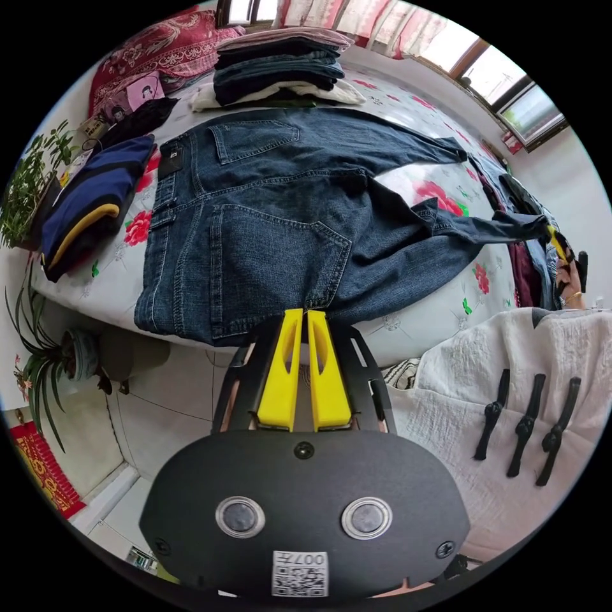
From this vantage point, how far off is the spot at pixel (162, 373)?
0.950 m

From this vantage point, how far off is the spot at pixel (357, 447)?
0.047 m

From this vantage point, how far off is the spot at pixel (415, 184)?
0.324 m

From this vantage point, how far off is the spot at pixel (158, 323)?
0.178 m

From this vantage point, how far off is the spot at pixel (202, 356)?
0.997 m

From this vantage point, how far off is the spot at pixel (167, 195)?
0.230 m

